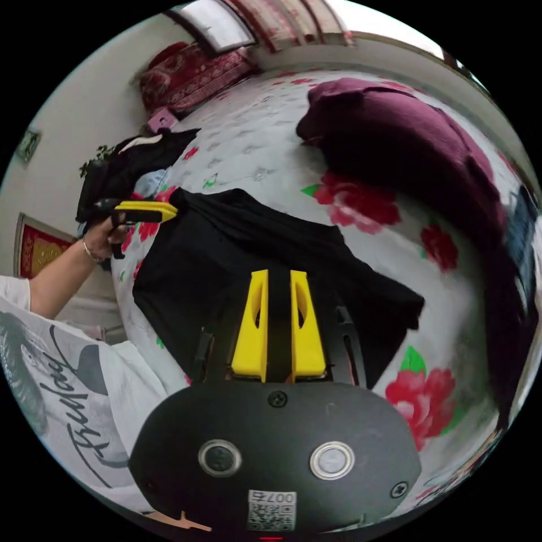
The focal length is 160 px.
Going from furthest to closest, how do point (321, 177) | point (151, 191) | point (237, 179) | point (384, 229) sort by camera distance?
point (151, 191), point (237, 179), point (321, 177), point (384, 229)

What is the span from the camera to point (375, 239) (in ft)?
0.790

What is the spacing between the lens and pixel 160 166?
531 millimetres

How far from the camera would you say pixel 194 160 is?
51.3cm

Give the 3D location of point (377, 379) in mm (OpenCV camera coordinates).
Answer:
(173, 162, 186)

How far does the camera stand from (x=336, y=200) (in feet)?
0.916

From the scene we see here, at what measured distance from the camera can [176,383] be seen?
0.297 m

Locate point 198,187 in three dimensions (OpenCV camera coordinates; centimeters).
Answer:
(-22.7, -28.4, 43.3)

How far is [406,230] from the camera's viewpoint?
0.223 meters

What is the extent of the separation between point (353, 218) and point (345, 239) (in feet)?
0.159

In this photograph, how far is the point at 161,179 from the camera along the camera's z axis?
1.779ft

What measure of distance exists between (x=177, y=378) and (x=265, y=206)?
446 millimetres

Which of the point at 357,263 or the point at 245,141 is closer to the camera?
the point at 357,263

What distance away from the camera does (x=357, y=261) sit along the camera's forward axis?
9.39 inches

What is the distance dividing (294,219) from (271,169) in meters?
0.184

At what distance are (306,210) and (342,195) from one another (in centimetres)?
8.3

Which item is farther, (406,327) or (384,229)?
(384,229)

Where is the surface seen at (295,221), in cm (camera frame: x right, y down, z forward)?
(4.9, -10.4, 28.4)

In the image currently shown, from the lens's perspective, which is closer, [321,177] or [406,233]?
[406,233]

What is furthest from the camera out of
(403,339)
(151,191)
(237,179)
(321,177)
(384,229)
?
(151,191)

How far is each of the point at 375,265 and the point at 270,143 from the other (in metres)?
0.452

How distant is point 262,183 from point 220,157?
0.871 ft

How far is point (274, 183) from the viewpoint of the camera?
1.103ft
